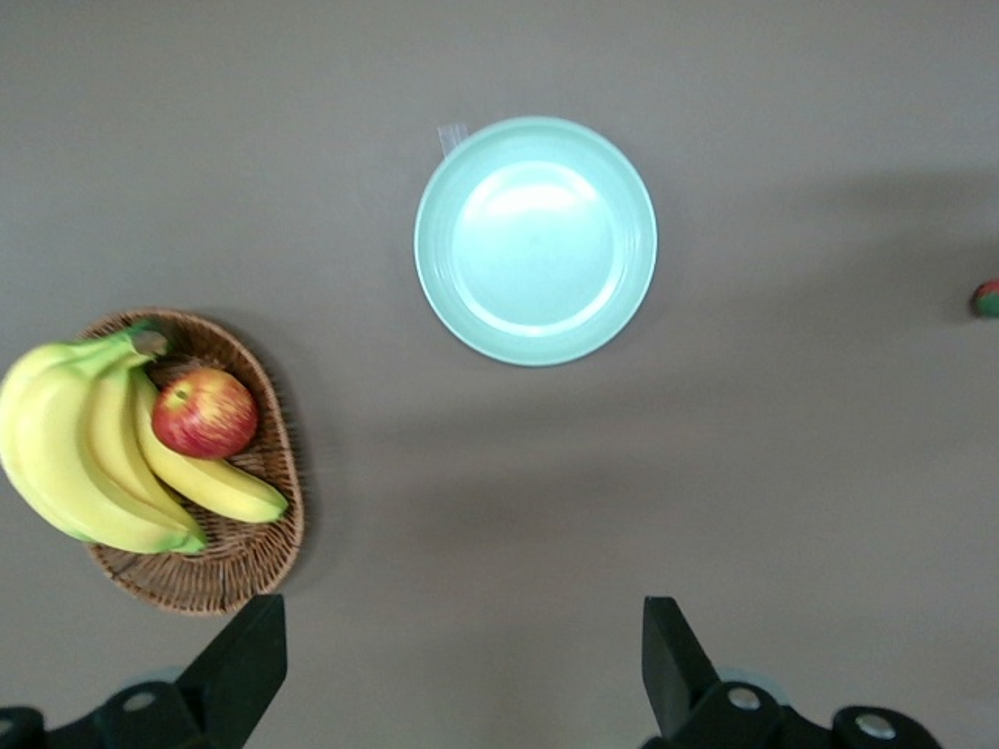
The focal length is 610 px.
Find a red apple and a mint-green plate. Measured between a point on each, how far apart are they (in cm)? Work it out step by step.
Red apple: pixel (206, 414), depth ~ 46.9 cm
Mint-green plate: pixel (536, 237), depth ~ 50.8 cm
Difference across the image ~ 29.7 cm
Depth difference = 50.8 - 46.9 = 3.9 cm
Total distance = sqrt(difference across the image**2 + depth difference**2) = sqrt(29.7**2 + 3.9**2) = 30.0 cm
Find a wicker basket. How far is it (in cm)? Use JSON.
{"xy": [247, 557], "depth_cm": 55.1}
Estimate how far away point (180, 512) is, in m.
0.508
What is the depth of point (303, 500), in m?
0.556
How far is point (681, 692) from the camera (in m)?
0.116
